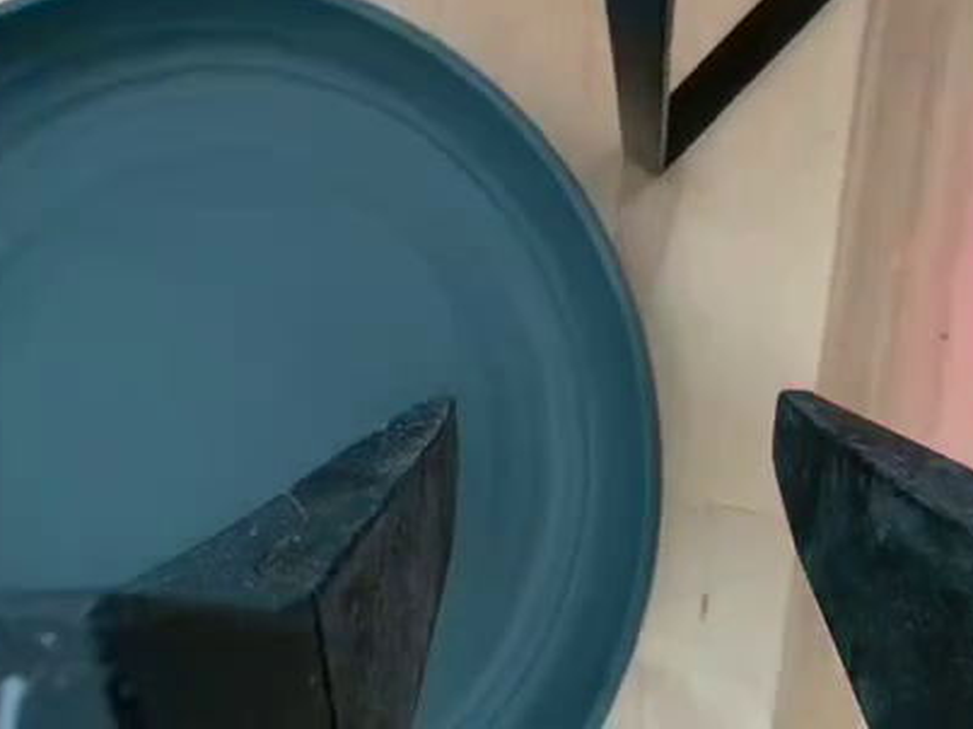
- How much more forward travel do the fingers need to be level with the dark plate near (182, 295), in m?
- 0.07 m
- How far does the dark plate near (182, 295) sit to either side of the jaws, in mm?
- left: 93 mm
